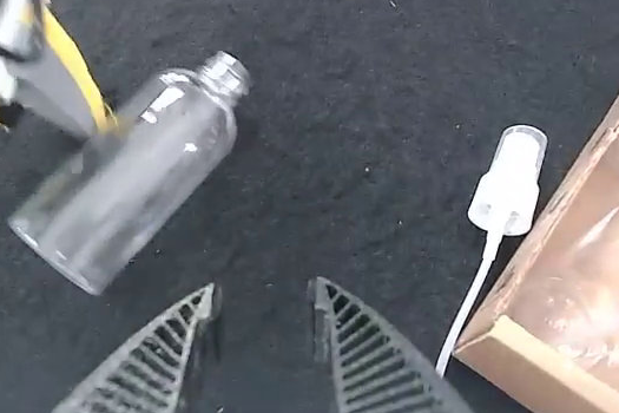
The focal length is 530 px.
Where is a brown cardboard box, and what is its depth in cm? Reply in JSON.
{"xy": [594, 410], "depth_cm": 15.0}
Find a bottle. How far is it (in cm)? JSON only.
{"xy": [99, 209], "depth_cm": 19.0}
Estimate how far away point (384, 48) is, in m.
0.250
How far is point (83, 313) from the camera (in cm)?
21.6
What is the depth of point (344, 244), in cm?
21.7
